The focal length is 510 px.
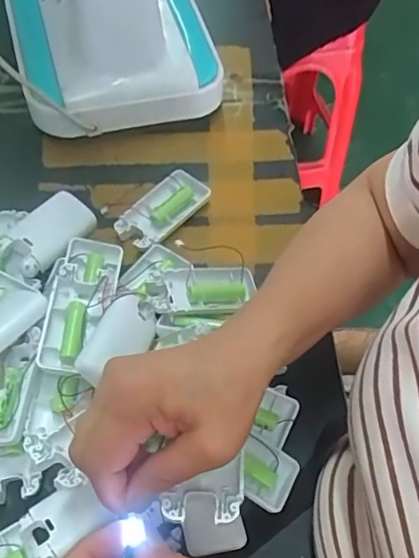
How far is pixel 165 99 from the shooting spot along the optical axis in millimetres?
559

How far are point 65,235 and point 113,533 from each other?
1.073ft

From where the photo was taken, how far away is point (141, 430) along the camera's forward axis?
22.2 centimetres

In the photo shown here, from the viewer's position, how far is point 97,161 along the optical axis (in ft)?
1.851

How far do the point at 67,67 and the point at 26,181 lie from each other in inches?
6.11

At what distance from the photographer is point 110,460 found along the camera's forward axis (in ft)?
0.730

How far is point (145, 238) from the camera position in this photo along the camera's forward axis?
493 millimetres

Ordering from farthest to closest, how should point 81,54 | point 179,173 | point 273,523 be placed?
point 81,54, point 179,173, point 273,523

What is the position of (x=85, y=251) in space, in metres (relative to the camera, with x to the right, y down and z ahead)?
(-0.104, -0.017, 0.452)

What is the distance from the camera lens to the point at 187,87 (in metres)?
0.565

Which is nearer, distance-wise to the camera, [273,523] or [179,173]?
[273,523]

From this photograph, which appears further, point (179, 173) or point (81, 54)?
point (81, 54)

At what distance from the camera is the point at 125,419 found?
21.9 centimetres

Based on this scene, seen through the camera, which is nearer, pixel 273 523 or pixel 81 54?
pixel 273 523

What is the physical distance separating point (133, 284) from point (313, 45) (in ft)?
3.185

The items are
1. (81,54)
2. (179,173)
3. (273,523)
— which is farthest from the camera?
(81,54)

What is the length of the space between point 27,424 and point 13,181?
0.275m

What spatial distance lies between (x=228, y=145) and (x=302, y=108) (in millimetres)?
1355

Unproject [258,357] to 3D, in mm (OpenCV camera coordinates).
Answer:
(24, 41, 252)

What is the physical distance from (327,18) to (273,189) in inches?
32.87

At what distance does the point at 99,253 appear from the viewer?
17.99 inches

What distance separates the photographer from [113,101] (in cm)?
54.8

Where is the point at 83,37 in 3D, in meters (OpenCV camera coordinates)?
(-0.135, -0.243, 0.633)
